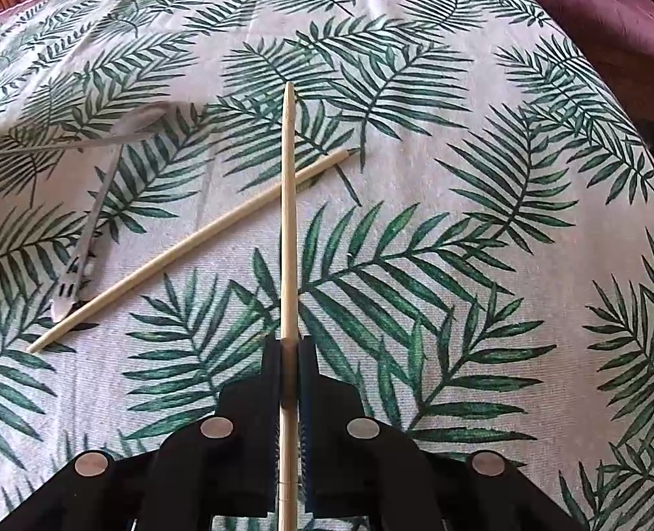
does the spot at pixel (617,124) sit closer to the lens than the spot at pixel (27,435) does no
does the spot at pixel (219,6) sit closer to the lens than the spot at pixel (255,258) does no
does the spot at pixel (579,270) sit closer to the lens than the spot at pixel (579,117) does yes
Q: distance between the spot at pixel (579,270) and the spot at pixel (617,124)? ~145 millimeters
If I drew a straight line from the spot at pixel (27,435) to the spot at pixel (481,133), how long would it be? ~288 millimeters
